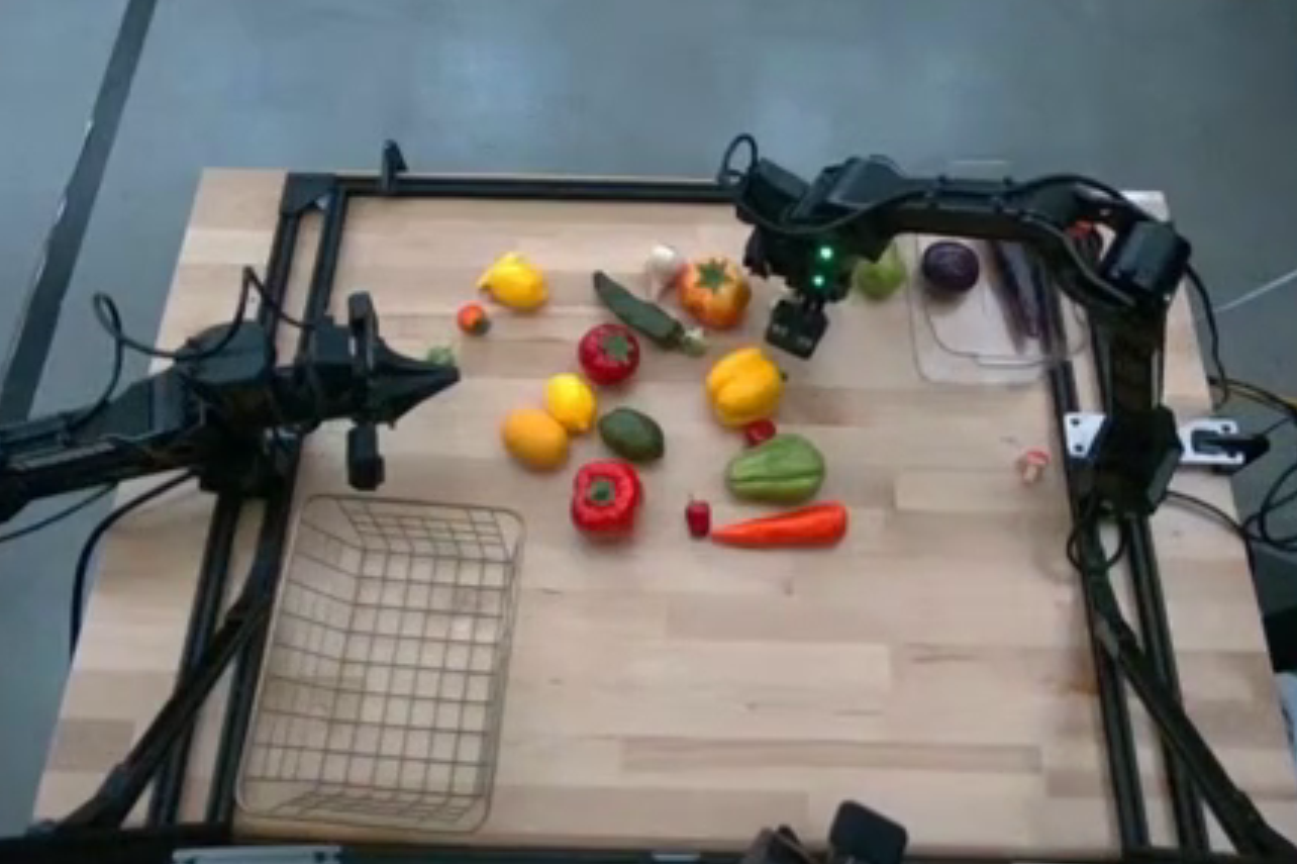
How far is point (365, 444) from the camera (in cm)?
84.6
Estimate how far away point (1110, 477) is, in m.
0.933
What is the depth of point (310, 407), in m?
0.875
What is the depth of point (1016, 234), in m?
0.763
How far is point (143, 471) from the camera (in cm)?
93.1
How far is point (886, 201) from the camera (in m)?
0.842
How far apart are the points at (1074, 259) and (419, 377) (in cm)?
58.1
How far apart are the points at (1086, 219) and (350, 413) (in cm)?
65.9
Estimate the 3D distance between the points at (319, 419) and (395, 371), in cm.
8.0
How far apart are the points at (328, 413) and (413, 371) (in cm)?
8.5
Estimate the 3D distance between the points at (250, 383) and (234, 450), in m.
0.138
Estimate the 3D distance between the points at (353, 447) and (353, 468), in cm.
1.9
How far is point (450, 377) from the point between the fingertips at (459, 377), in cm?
1.0
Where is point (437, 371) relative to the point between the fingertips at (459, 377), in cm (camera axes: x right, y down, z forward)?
-1.8, -0.6, -0.8
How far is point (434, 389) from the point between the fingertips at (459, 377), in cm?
2.6
